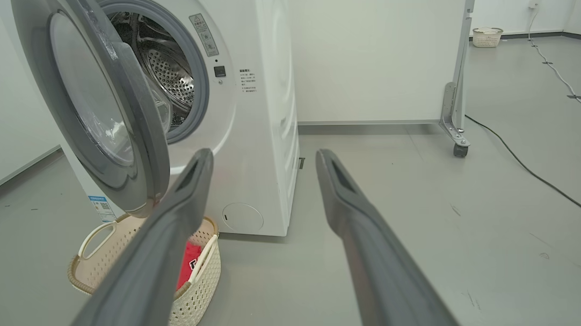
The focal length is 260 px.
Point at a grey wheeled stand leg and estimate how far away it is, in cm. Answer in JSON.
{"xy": [460, 148], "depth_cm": 93.8}
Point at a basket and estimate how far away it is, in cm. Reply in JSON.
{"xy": [88, 267], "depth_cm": 58.7}
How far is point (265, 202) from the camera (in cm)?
66.8
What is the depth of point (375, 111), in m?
1.121
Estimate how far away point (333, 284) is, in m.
0.599
